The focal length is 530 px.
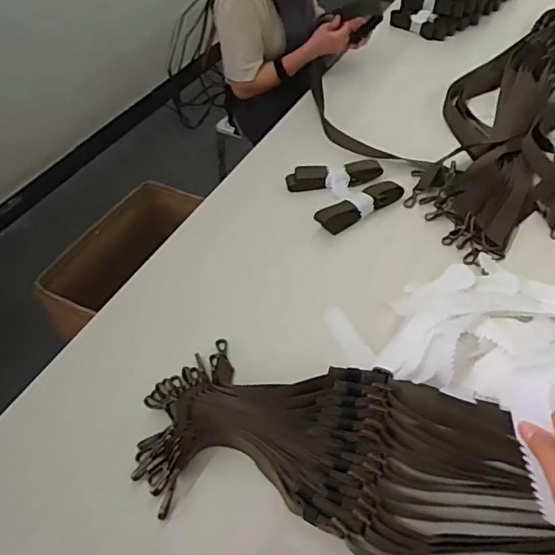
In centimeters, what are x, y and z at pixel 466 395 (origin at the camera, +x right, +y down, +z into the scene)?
(27.2, 17.0, 76.8)

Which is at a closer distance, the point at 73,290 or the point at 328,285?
the point at 328,285

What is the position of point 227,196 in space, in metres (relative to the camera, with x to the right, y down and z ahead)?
(-0.102, -0.164, 1.083)

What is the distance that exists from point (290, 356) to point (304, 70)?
0.908m

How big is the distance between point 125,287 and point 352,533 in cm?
55.8

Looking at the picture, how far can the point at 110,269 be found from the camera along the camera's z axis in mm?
1265

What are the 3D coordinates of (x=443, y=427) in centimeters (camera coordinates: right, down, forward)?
(22.4, 20.2, 71.8)

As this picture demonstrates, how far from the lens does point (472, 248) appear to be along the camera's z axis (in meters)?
0.965

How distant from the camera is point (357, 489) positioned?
25.72 inches

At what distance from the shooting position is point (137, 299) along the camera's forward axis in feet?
2.969

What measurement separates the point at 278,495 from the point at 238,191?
622 mm

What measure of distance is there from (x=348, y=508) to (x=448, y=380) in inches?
9.51

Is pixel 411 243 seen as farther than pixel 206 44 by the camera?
No

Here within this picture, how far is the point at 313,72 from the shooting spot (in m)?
1.433

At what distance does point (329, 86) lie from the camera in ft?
4.580

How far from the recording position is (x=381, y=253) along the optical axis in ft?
3.254

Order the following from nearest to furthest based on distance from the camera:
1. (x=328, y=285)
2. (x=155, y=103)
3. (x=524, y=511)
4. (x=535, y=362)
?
1. (x=524, y=511)
2. (x=535, y=362)
3. (x=328, y=285)
4. (x=155, y=103)

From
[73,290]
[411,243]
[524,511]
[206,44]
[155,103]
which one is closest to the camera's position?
[524,511]

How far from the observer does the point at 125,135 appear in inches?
104.23

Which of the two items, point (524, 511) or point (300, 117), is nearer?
point (524, 511)

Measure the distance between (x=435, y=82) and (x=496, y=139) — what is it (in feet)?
0.879

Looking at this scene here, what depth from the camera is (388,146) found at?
120.5 cm

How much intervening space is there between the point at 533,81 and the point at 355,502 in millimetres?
1107
